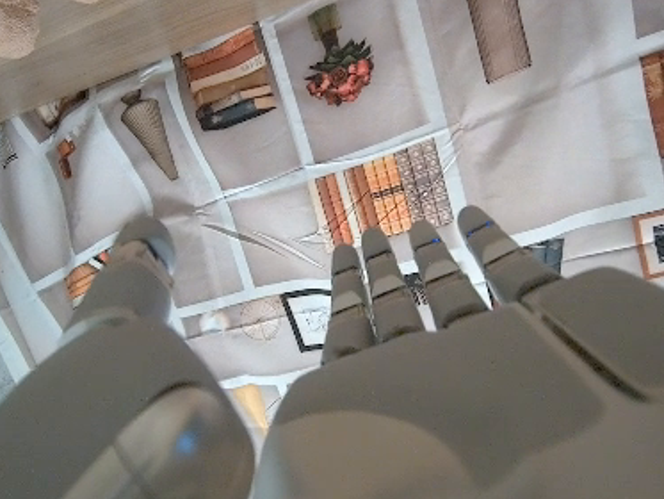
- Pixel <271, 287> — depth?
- 0.655m.
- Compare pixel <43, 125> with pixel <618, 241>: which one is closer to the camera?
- Pixel <618, 241>.
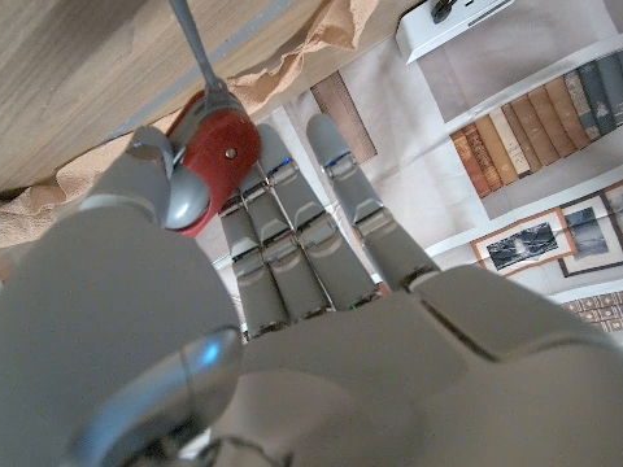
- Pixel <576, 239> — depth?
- 0.478m.
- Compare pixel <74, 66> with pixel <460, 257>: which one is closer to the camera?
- Pixel <74, 66>.
